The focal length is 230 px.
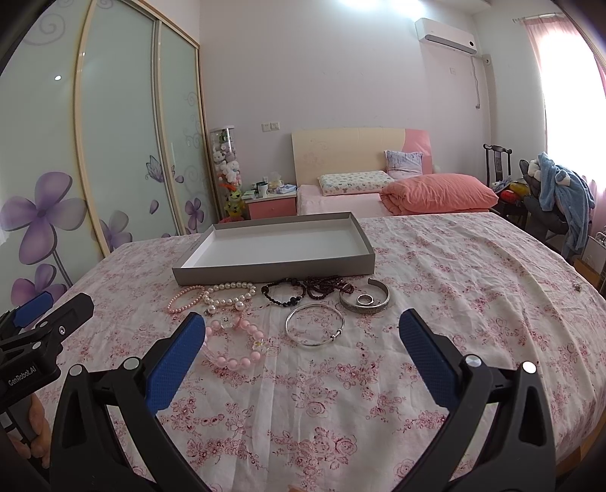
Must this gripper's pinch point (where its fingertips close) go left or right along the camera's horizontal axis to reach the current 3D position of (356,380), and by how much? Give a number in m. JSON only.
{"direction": "right", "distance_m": 0.048}

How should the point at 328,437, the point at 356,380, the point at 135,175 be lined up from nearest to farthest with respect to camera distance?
the point at 328,437, the point at 356,380, the point at 135,175

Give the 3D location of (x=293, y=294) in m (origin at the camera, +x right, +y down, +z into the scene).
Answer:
(-0.012, 0.067, 0.314)

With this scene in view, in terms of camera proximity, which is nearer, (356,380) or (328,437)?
(328,437)

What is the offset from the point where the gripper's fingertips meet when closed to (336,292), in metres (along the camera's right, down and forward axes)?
(0.046, 0.026, 0.180)

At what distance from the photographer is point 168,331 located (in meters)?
0.26

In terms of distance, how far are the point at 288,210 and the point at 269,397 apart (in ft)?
6.42

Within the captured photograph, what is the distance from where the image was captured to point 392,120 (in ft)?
6.72

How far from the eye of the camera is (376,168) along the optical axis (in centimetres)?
218.5

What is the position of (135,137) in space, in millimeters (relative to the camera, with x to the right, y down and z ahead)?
(-1012, -655, 1037)

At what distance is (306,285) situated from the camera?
0.32 metres

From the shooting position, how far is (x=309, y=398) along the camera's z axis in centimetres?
17.1

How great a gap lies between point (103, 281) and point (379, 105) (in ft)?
8.30

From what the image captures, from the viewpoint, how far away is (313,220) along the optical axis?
1.682 feet

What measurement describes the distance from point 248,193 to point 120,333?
6.481 ft

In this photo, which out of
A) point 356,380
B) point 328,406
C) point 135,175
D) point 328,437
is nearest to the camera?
point 328,437

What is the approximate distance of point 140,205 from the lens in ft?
3.75

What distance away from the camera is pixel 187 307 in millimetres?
299

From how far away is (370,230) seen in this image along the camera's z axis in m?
0.49

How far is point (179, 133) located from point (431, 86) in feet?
8.53

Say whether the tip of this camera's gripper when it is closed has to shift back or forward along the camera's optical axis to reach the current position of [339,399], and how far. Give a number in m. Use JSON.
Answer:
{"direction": "forward", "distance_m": 0.038}

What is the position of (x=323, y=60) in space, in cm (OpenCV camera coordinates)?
(21.4, -184.9, 178.8)

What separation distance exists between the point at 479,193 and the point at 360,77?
65.67 inches

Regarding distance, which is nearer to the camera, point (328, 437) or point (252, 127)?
point (328, 437)

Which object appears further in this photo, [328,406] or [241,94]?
[241,94]

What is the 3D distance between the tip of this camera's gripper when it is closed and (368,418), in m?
0.12

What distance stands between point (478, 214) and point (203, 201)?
2.11m
